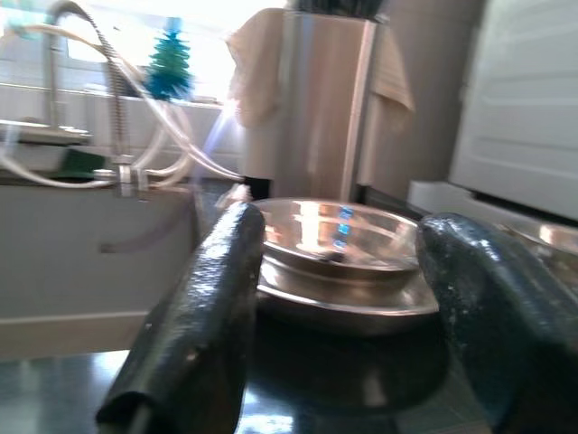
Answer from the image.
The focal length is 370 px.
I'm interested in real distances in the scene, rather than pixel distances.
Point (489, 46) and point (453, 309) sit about 60.3cm from each other.
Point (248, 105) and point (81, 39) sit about 24.4cm from each other.
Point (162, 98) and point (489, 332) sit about 47.5cm from each other.
